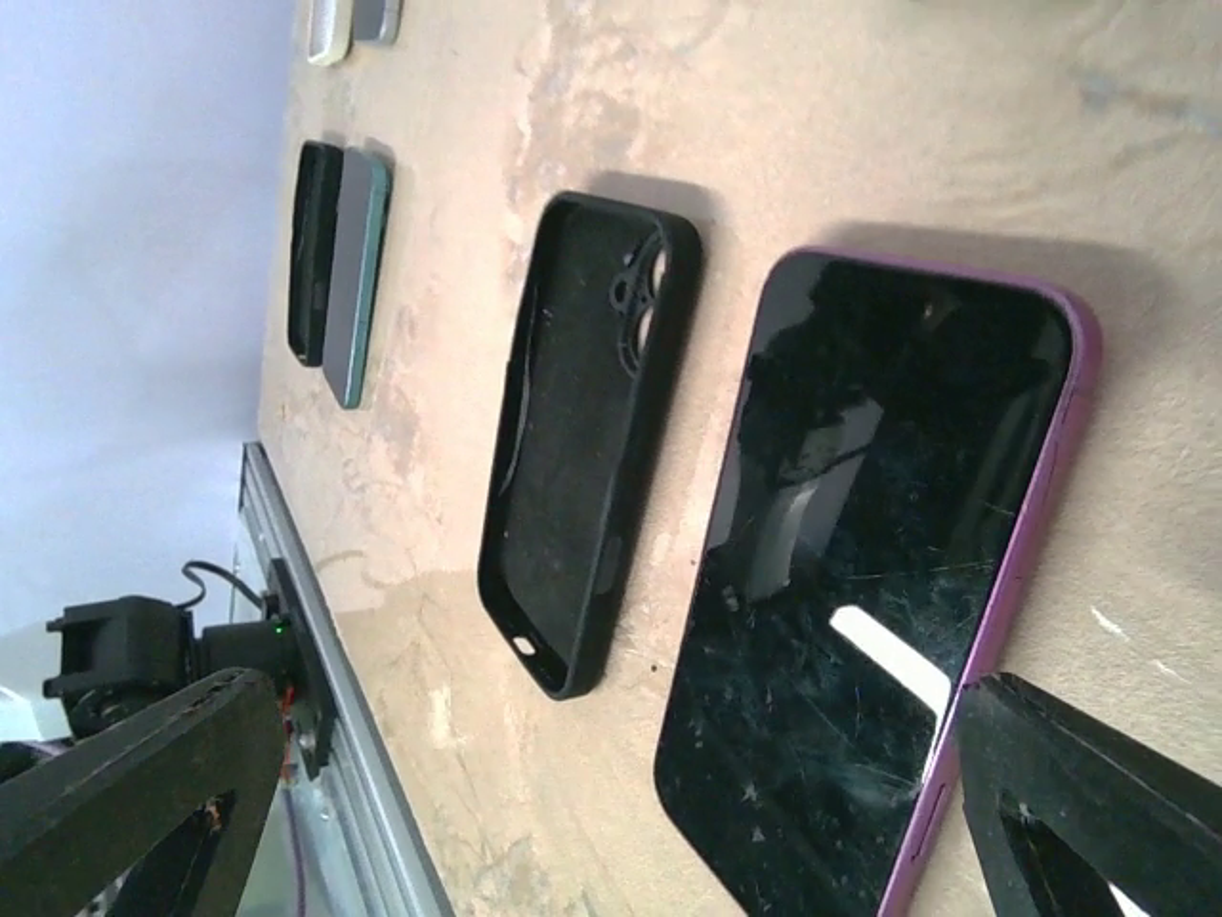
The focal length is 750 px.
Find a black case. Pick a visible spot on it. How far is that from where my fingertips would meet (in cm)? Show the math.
Where the fingertips would meet: at (616, 714), depth ≈ 9.6 cm
Black case: at (319, 167), depth ≈ 49.4 cm
Forward = object depth - fingertip depth = 49.4 - 9.6 = 39.8 cm
Right of the fingertips ≈ -19.4 cm
Down from the fingertips ≈ -22.4 cm
Distance = sqrt(forward^2 + right^2 + down^2) = sqrt(39.8^2 + (-19.4)^2 + (-22.4)^2) = 49.6 cm
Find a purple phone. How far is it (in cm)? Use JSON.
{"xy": [909, 411], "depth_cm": 13.3}
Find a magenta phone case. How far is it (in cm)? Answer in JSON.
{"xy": [1072, 409], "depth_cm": 11.4}
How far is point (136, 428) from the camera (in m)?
0.740
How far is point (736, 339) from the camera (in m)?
0.185
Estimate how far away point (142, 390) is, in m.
0.727
